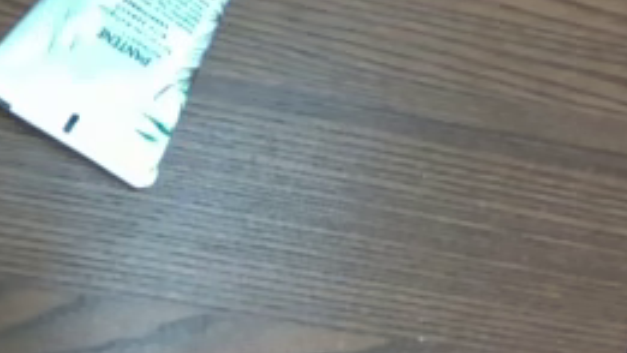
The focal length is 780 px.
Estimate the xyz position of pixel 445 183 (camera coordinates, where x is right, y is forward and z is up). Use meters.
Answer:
(0.052, 0.328, -0.002)

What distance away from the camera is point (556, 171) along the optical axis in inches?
13.59

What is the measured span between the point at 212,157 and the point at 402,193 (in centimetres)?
7.8

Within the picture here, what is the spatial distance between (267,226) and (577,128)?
14.4cm

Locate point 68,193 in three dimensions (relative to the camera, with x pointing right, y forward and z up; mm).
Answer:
(-90, 280, -6)

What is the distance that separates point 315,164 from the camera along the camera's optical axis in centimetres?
31.2

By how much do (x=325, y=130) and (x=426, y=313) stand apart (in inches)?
3.15

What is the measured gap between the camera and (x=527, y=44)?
0.351 metres

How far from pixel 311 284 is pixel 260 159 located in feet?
0.167

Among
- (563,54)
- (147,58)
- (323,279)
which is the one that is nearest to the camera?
(147,58)

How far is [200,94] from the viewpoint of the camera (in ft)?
0.988

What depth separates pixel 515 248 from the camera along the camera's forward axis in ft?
1.095

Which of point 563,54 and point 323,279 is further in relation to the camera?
point 563,54

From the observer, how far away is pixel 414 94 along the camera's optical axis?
0.330m

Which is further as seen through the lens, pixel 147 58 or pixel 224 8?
pixel 224 8

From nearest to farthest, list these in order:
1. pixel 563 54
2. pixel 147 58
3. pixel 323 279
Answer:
pixel 147 58 → pixel 323 279 → pixel 563 54

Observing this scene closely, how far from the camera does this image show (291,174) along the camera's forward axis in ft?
1.011

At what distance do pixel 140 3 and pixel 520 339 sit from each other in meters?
0.197

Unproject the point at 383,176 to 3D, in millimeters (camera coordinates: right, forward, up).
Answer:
(26, 320, 1)

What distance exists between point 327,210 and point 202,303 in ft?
0.199

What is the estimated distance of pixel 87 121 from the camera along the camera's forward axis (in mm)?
267

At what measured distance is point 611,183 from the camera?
0.353 metres
